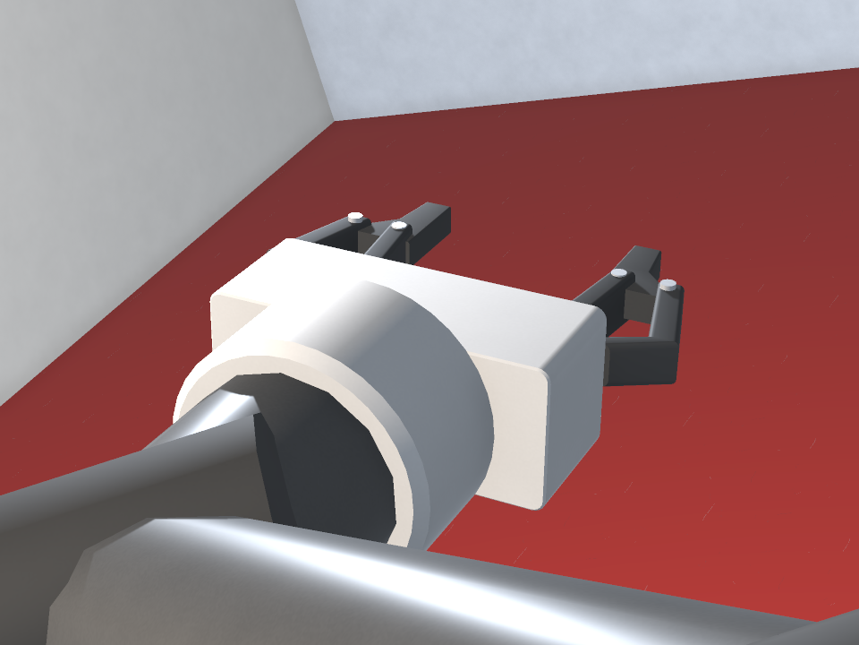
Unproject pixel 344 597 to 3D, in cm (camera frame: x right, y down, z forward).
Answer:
(-1.3, 4.3, 29.2)

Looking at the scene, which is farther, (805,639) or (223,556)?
(223,556)

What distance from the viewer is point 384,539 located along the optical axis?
1.463 feet

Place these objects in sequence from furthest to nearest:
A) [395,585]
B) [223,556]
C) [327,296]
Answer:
1. [327,296]
2. [223,556]
3. [395,585]

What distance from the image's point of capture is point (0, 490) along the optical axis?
2.937 m

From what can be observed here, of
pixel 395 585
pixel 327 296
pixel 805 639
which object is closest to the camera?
pixel 805 639

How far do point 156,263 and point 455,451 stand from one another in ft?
10.477

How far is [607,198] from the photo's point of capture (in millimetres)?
3290

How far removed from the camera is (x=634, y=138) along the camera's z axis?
351.2 centimetres

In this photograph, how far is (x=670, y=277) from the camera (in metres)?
2.931

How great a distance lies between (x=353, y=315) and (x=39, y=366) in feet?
9.660

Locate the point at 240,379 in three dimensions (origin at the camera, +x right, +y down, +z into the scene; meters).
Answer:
(-0.045, 0.014, 0.448)

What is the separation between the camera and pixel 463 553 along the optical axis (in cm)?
238.2

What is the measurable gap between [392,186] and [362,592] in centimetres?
337.7

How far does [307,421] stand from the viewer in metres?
0.431

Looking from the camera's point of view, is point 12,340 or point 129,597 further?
point 12,340

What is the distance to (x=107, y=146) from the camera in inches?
137.50

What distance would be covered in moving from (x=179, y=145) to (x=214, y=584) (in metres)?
3.401

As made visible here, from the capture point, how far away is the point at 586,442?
19.77 inches

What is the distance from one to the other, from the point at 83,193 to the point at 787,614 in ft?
5.874

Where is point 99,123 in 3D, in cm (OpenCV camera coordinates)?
(-61.0, -36.8, 347.5)

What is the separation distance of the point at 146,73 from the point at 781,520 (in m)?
1.802

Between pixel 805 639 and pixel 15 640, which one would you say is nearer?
pixel 805 639
